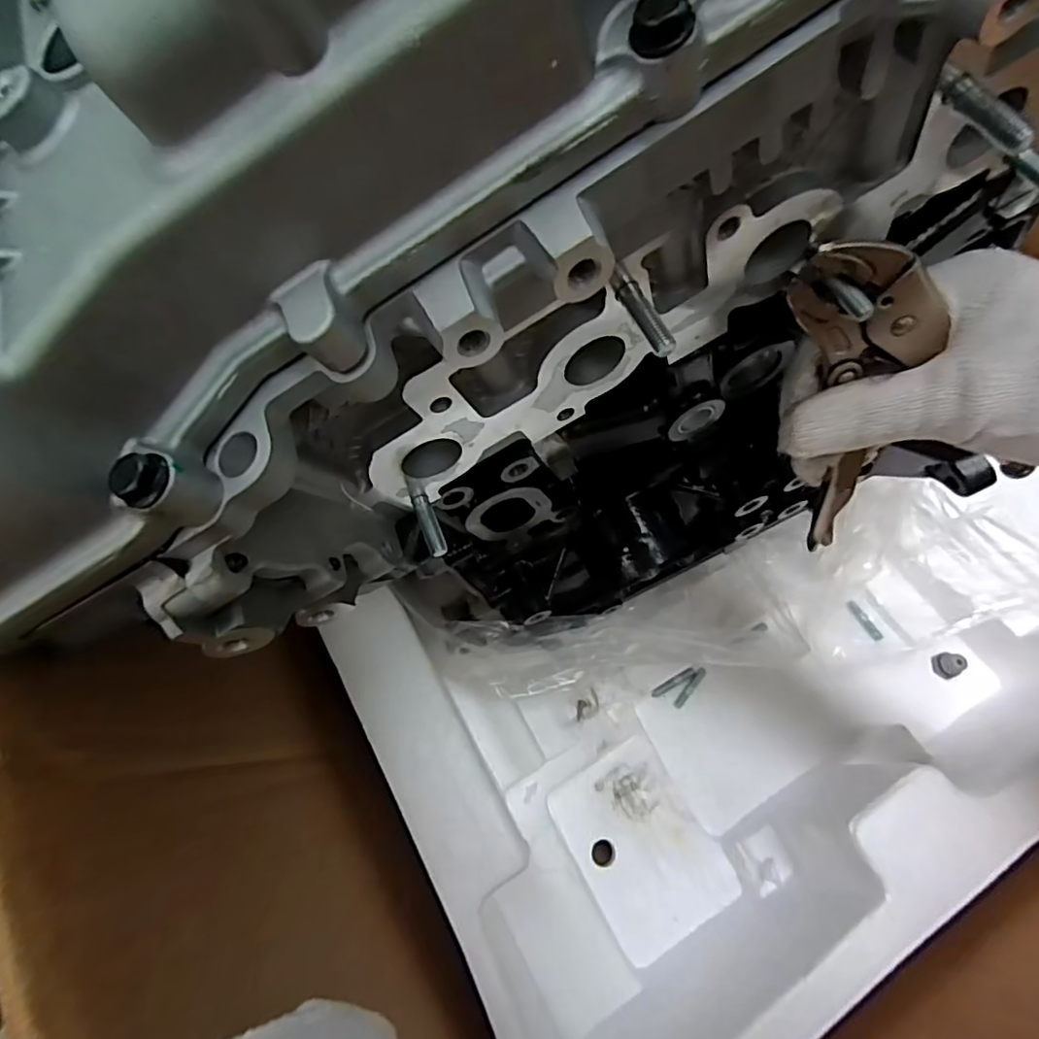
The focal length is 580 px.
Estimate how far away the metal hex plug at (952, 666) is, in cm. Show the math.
Edges: (931, 665), (968, 665)
Physical size ~ 3.5 cm
Size in the image = 968 - 931 = 37 px
Depth = focal length * physical size / size in the image = 580 * 3.5 / 37 = 54.9 cm
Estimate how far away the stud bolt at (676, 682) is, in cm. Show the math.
Edges: (651, 696), (695, 669)
Physical size ~ 4.9 cm
Size in the image = sqrt((695 - 651)**2 + (696 - 669)**2) = 52 px
Depth = focal length * physical size / size in the image = 580 * 4.9 / 52 = 54.7 cm
